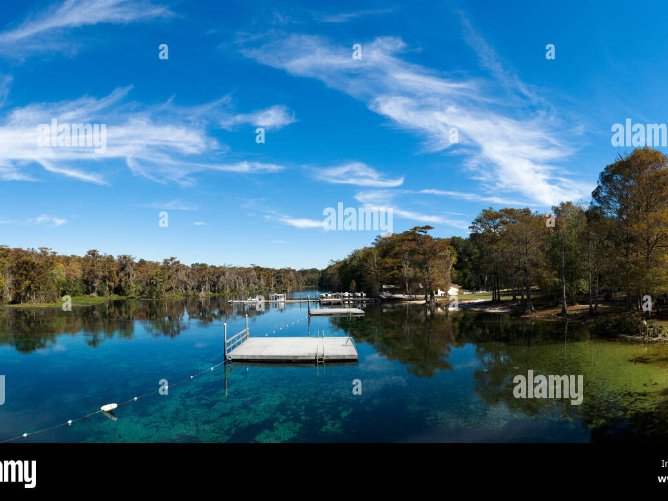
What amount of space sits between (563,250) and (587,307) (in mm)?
7670

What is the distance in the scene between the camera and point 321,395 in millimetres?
18789

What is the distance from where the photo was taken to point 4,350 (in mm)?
34022

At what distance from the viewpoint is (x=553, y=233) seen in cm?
4421

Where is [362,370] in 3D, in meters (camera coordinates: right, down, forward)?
(1.99, 8.04, 23.57)

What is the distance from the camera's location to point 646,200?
2917cm

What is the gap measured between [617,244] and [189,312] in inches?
2617

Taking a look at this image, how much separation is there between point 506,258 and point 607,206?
53.4 feet

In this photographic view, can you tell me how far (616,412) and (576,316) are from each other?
1168 inches

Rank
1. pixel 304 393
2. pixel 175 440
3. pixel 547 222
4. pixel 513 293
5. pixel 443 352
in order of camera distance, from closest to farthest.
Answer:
pixel 175 440 → pixel 304 393 → pixel 443 352 → pixel 547 222 → pixel 513 293

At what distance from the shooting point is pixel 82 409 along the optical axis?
18.2m

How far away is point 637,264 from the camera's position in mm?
28809

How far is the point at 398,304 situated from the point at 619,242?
47063 millimetres

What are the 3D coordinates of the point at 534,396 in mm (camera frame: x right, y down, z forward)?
(10169, 7385, 17213)

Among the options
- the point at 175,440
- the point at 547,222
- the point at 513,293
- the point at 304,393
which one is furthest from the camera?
the point at 513,293

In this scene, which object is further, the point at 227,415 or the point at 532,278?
the point at 532,278

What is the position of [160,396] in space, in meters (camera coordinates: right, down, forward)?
(-9.34, 7.91, 19.86)

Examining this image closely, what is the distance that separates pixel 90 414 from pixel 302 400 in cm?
981

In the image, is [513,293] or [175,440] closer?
[175,440]

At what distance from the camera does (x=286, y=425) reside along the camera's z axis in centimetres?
1515

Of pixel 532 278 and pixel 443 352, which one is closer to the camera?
pixel 443 352

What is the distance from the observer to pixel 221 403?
1817 cm

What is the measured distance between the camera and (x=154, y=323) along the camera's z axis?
5226 cm
